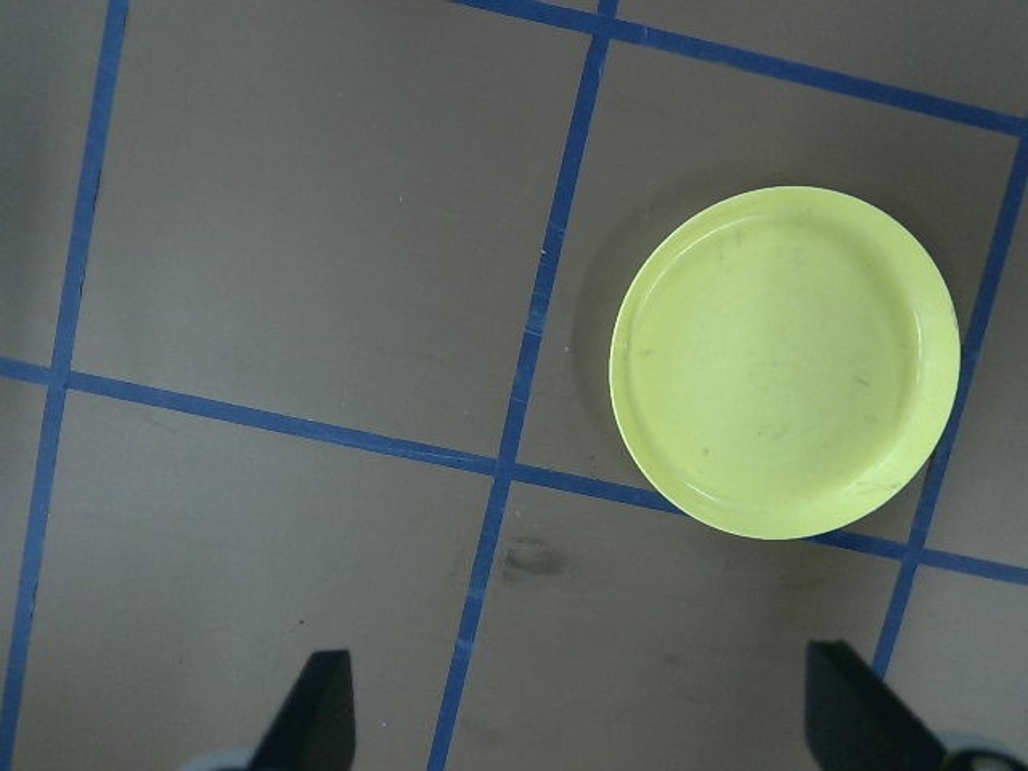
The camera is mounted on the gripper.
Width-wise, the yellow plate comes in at 184 mm.
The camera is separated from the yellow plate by 400 mm.
